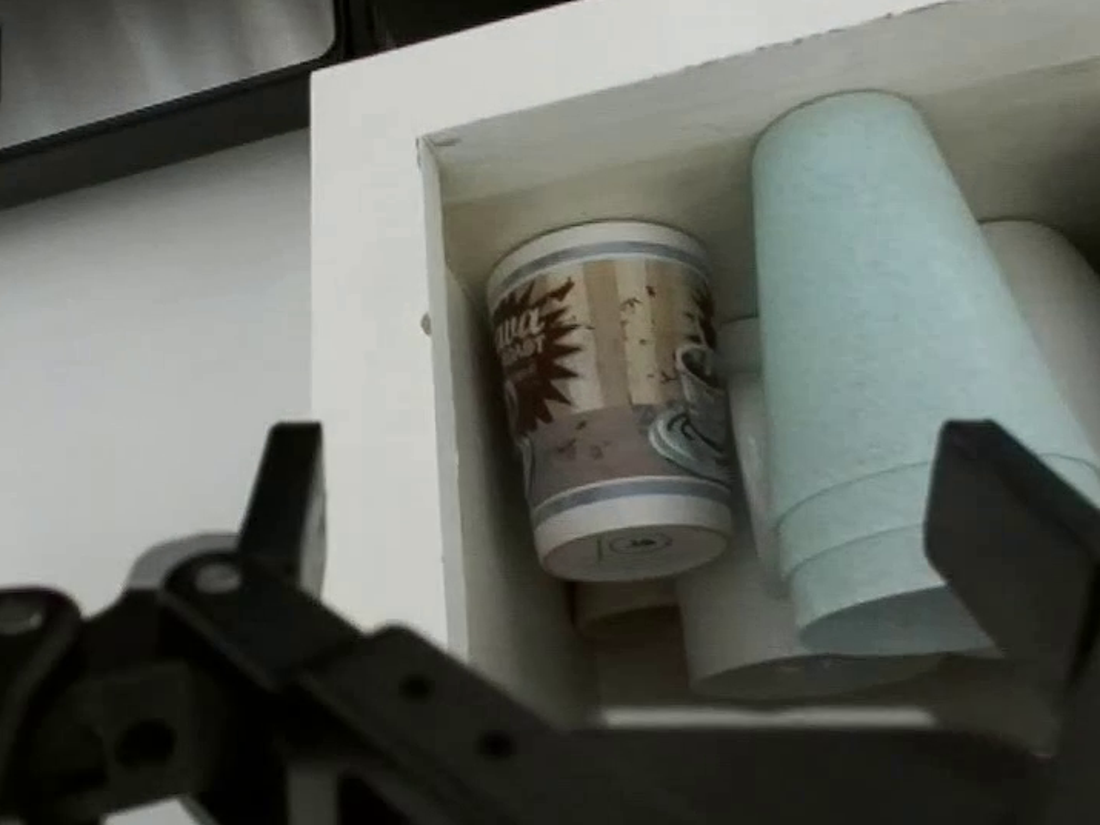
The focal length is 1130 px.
The object referred to as the cup near [599, 294] is roughly 137mm long.
From the image, the width of the cup near [599, 294] is estimated at 77mm.
